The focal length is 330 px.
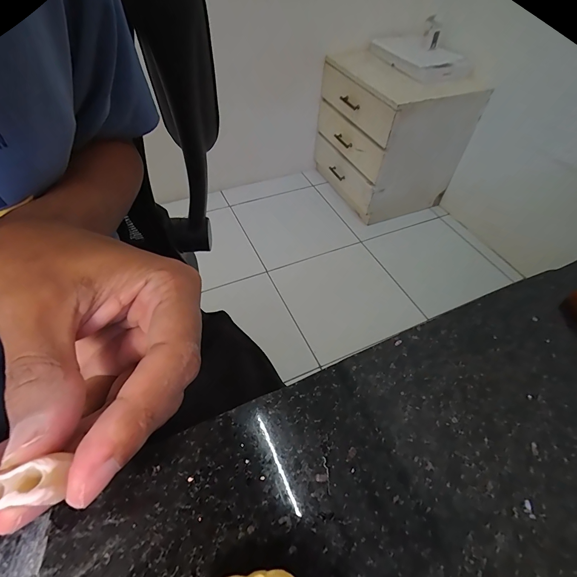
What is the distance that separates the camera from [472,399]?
12.0 centimetres

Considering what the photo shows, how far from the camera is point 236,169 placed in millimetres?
1910

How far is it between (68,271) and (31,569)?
9.1cm

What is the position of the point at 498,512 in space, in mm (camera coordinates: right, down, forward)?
(63, 68, 99)

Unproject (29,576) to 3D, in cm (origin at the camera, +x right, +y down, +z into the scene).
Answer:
(-6.9, 7.6, 8.7)

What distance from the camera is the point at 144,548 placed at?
0.091 meters

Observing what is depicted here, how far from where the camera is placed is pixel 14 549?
0.297 feet

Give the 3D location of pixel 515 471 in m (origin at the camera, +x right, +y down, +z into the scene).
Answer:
(0.074, 0.059, 0.106)

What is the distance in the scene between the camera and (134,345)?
0.455 ft

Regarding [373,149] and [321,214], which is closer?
[373,149]

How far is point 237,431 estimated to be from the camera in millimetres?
111

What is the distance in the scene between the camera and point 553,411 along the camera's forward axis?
0.391ft

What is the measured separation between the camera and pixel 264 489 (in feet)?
0.332

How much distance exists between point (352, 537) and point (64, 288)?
126 millimetres

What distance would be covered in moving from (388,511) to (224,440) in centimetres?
5.5

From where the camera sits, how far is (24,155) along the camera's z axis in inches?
7.31

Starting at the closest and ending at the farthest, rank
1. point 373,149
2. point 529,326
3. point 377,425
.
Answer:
point 377,425
point 529,326
point 373,149

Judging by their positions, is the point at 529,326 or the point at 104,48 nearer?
the point at 529,326

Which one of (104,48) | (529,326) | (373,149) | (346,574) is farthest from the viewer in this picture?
(373,149)

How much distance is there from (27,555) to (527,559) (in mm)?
139

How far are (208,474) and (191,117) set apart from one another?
0.389 m

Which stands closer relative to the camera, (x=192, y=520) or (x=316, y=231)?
(x=192, y=520)
